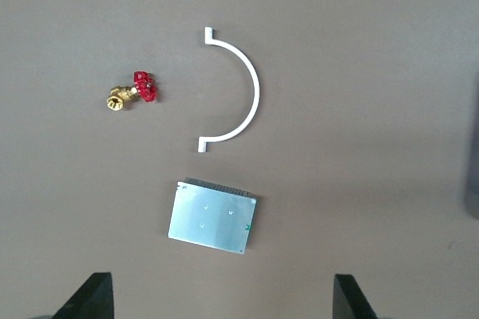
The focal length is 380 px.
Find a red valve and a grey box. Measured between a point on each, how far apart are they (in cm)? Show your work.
Red valve: pixel (143, 81), depth ≈ 58.2 cm
Grey box: pixel (211, 214), depth ≈ 61.1 cm
Difference in the image plane ≈ 23.6 cm
Depth difference = 61.1 - 58.2 = 2.9 cm
Total distance = √(difference in the image plane² + depth difference²) = √(23.6² + 2.9²) = 23.8 cm
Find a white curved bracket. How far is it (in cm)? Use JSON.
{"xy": [203, 140], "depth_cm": 60.7}
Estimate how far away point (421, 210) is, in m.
0.63
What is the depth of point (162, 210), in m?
0.65
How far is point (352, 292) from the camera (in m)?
0.13
